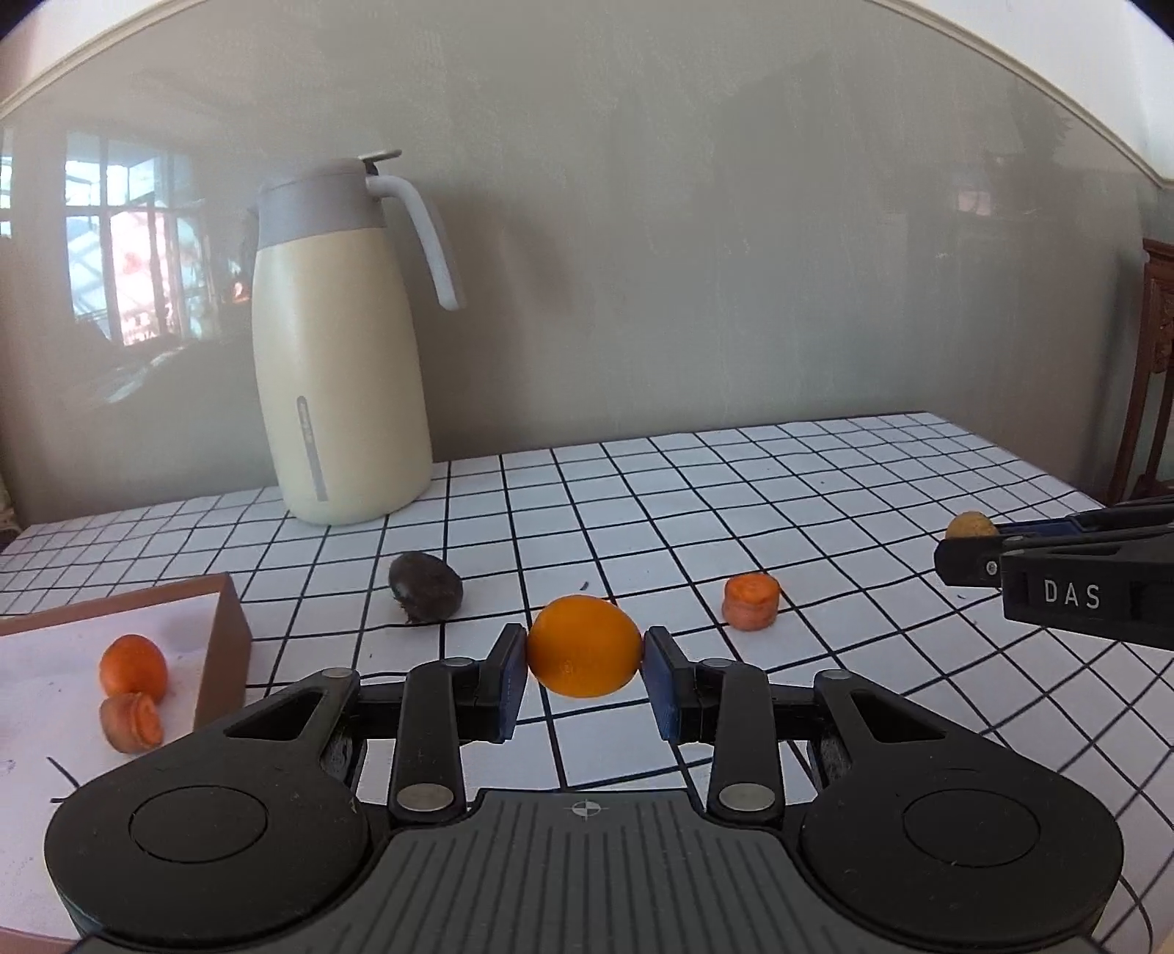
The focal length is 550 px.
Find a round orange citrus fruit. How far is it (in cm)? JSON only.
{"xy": [585, 647], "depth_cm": 14.0}
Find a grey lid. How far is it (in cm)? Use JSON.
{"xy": [328, 197], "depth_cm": 30.4}
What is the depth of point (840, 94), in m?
0.438
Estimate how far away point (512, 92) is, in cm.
39.9
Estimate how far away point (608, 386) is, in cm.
53.7
